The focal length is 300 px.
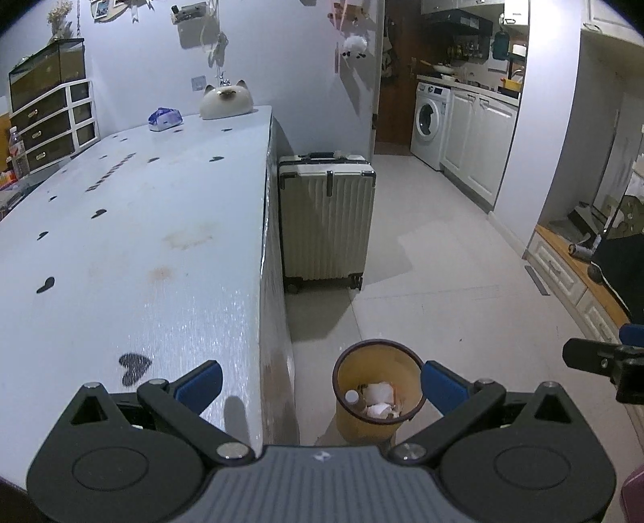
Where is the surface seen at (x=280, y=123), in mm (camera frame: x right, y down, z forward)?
(-159, -657, 1020)

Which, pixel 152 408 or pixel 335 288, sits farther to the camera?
pixel 335 288

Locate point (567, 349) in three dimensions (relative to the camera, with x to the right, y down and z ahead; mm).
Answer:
(158, 35, 143)

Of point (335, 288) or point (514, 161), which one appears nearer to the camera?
point (335, 288)

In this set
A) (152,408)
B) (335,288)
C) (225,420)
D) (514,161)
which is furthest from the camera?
(514,161)

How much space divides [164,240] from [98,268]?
79 mm

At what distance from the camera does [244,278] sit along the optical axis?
0.765 ft

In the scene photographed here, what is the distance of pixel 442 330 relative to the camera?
1.171m

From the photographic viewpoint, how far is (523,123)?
131.2 centimetres

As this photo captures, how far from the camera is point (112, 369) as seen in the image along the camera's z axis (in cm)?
16.4

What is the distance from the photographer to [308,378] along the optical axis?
1012 millimetres

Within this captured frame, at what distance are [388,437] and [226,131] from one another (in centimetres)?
94.7

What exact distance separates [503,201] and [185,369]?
211.7 centimetres

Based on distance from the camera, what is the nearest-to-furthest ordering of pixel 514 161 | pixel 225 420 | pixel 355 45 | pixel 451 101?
1. pixel 225 420
2. pixel 355 45
3. pixel 514 161
4. pixel 451 101

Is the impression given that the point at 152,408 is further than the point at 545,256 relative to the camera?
No

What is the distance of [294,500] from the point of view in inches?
1.80

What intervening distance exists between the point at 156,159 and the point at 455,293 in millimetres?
1309

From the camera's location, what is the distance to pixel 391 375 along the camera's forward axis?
868mm

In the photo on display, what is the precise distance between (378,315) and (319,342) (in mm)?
285

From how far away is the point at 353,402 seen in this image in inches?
27.23

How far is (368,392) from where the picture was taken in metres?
0.864

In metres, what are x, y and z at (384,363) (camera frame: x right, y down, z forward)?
(0.185, 0.204, 0.851)

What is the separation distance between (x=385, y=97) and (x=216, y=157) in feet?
9.954
